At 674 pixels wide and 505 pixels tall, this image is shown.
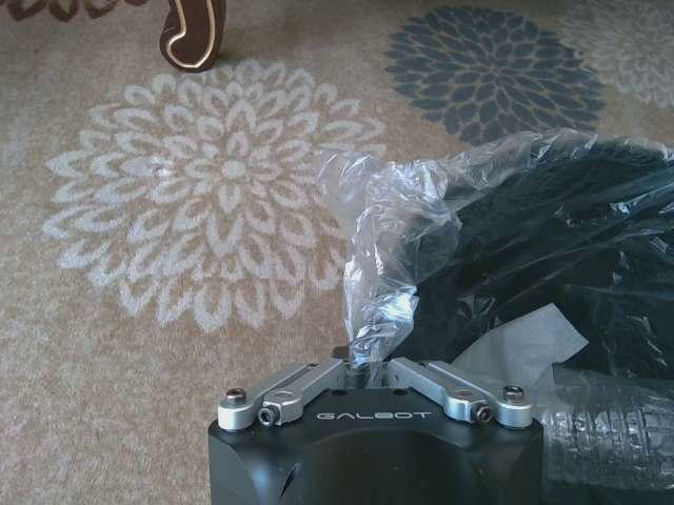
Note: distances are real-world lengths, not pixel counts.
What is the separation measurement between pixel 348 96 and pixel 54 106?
417 millimetres

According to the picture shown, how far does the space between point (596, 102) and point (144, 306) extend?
2.485 feet

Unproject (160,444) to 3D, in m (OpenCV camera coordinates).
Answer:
(-0.168, 0.176, 0.389)

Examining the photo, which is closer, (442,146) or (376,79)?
(442,146)

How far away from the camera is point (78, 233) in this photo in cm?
48.4

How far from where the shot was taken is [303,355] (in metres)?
0.445

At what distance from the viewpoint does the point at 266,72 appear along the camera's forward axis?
64.9 cm

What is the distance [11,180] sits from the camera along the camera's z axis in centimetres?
50.9

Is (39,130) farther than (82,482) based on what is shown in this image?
Yes

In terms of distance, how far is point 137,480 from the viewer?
373 mm

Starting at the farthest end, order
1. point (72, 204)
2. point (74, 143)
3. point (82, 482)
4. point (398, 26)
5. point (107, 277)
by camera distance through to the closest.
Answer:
point (398, 26)
point (74, 143)
point (72, 204)
point (107, 277)
point (82, 482)

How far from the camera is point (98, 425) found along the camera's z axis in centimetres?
39.1

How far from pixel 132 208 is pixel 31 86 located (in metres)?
0.270

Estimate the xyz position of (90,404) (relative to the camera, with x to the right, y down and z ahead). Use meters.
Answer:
(-0.241, 0.142, 0.399)

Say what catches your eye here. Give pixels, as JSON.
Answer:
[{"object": "translucent liner", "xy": [421, 226]}, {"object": "bin", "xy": [548, 253]}]

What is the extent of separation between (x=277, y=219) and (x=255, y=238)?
0.038 meters

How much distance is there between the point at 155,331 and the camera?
1.440 ft

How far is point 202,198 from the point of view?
1.723ft
